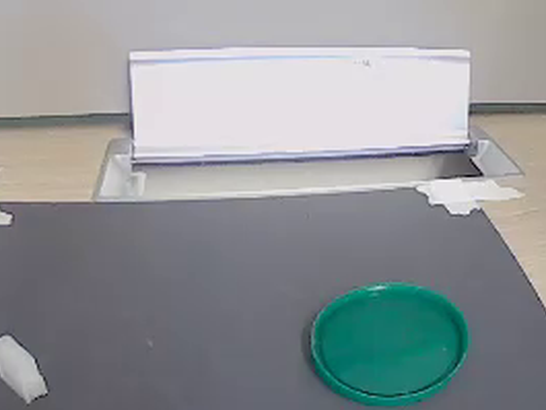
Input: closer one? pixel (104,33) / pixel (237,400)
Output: Pixel (237,400), by the look of it.
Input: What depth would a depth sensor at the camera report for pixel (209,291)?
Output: It's about 31.4cm away.
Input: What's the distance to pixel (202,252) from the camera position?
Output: Pixel (202,252) sits about 34.6cm away.
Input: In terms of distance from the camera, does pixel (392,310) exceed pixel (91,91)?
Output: No
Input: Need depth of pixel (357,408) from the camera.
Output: 23.7cm or so.
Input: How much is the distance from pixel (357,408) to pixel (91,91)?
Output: I'd say 36.3cm.
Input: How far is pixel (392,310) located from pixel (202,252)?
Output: Roughly 12.3cm.
